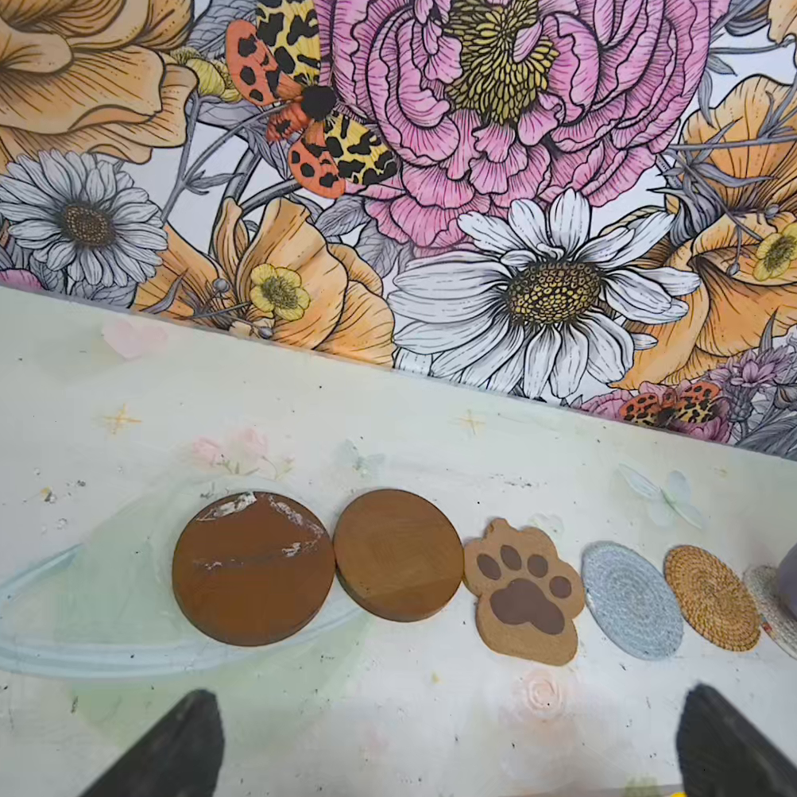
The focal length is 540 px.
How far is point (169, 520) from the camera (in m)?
0.39
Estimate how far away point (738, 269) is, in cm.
60.2
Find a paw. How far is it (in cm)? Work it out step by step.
Location: (528, 588)
Opposite edges: (511, 655), (532, 527)
Size in pixels = sqrt((532 - 511)^2 + (655 - 527)^2) = 130 px
Actual size: about 11.8 cm
Depth = focal length * actual size / size in pixels = 540 * 11.8 / 130 = 49.0 cm
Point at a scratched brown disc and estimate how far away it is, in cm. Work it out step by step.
Location: (253, 565)
Opposite edges: (253, 492), (253, 645)
Size in pixels = 645 - 492 = 153 px
Actual size: about 10.7 cm
Depth = focal length * actual size / size in pixels = 540 * 10.7 / 153 = 37.8 cm
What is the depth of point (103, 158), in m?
0.44
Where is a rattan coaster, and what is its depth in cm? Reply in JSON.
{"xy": [719, 608], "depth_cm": 53.8}
